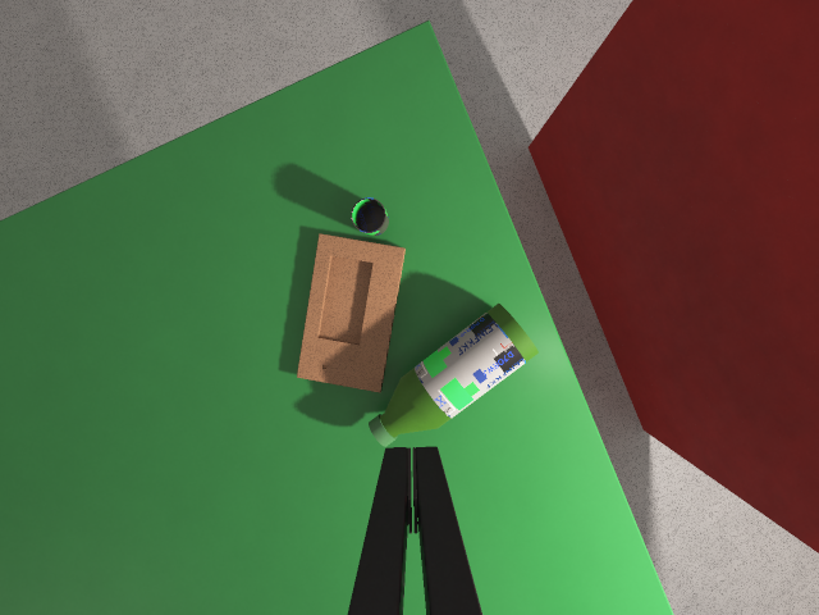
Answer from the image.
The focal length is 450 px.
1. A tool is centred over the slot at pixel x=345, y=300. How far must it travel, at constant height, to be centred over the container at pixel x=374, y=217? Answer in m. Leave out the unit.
0.088
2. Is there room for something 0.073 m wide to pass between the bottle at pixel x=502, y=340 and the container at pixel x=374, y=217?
Yes
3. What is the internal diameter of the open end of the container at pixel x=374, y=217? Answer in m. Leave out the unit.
0.031
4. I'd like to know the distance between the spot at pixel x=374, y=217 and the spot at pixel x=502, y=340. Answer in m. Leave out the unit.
0.181
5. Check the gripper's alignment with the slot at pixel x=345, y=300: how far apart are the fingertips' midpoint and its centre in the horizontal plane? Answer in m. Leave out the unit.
0.097
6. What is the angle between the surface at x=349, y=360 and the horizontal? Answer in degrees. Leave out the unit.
0
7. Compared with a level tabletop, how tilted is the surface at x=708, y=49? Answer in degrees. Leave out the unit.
90
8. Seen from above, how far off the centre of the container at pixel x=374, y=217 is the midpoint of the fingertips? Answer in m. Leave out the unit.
0.142
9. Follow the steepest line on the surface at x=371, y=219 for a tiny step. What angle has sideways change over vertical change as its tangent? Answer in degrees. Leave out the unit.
90
